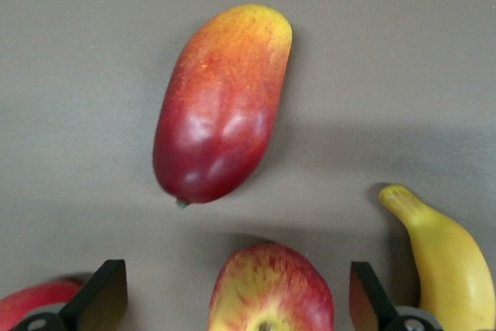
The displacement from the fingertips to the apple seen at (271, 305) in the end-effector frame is 1.5 cm right, 2.3 cm down and 2.2 cm forward.
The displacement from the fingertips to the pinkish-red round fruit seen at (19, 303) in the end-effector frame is 12.6 cm left, 3.4 cm down and 4.4 cm forward.
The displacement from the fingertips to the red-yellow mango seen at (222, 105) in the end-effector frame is 1.0 cm left, 7.6 cm up and 4.0 cm forward.
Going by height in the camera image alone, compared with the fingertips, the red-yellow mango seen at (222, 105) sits higher.
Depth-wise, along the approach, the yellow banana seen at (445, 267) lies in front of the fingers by 4.9 cm.
